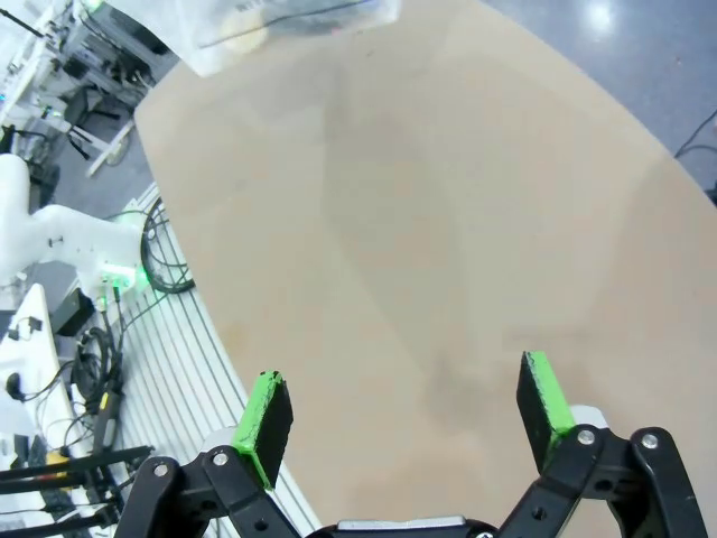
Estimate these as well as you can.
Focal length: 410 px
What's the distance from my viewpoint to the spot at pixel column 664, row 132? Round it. 113 centimeters
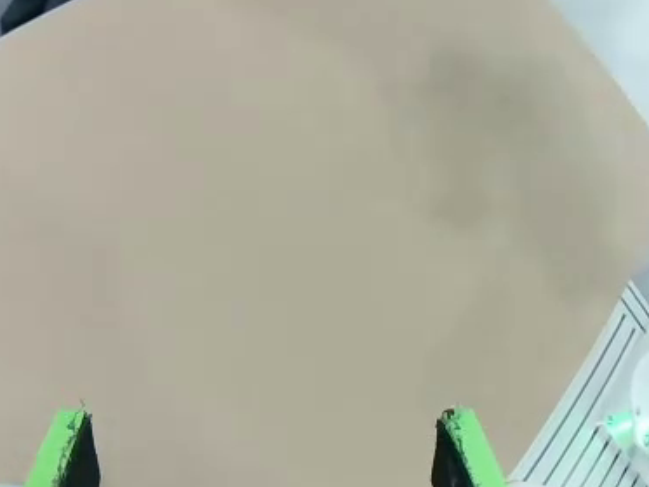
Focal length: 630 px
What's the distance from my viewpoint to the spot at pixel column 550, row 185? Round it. 70 centimeters
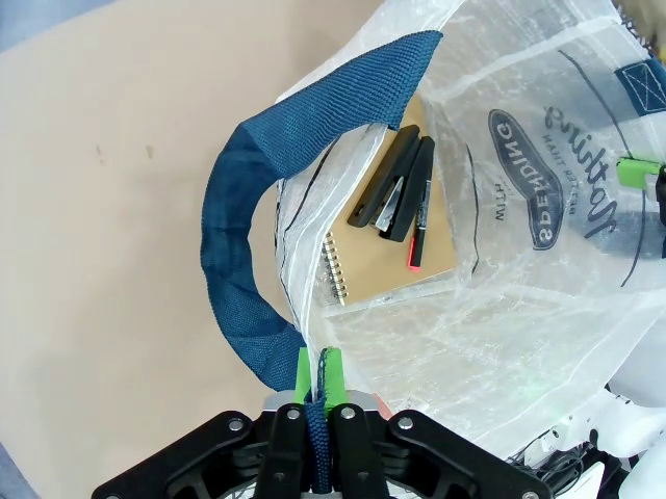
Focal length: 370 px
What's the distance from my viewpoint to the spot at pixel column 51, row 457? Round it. 35 centimeters
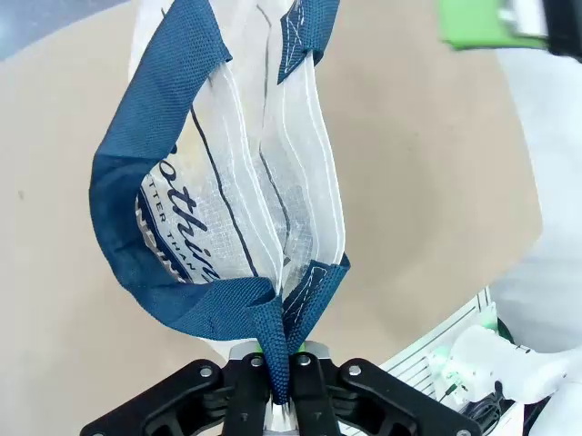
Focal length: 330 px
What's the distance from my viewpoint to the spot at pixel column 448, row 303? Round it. 50 centimeters
